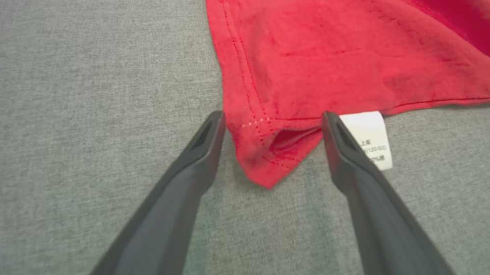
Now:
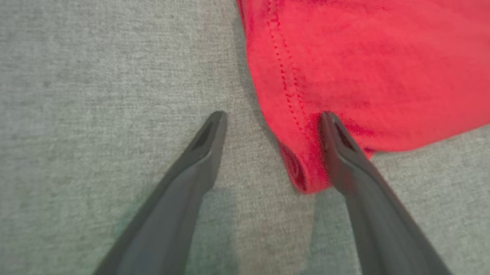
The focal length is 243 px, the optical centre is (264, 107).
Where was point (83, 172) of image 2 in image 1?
[131, 12]
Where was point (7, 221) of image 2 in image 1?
[95, 25]
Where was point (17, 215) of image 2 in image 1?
[100, 23]
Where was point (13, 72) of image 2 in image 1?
out of view
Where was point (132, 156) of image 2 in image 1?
[153, 8]
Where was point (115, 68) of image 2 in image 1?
out of view
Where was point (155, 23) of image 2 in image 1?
out of view
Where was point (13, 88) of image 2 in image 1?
out of view
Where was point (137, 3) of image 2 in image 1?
out of view
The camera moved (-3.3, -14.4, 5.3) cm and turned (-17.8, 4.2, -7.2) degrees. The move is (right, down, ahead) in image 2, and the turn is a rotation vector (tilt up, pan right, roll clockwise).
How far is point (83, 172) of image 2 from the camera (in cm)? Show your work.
Same point in image 1: (131, 12)
Lens distortion: small
Corrected for the turn = (131, 12) rotated by (17.8, -4.2, 7.2) degrees = (96, -123)
Parallax in y = -123 - 172 = -295 px
Pixels from centre = -123 - 107 = -230 px
Depth = (focal length * move down - pixels from centre * move ahead) / parallax = (243 * (-14.4) - (-230) * 5.3) / (-295) = (-3499.2 - (-1219)) / (-295) = -2280.2 / (-295) = 7.7 cm
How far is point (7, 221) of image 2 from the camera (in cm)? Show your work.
Same point in image 1: (95, 25)
Lens distortion: too large to triangulate
Estimated depth ≈ 6.7 cm
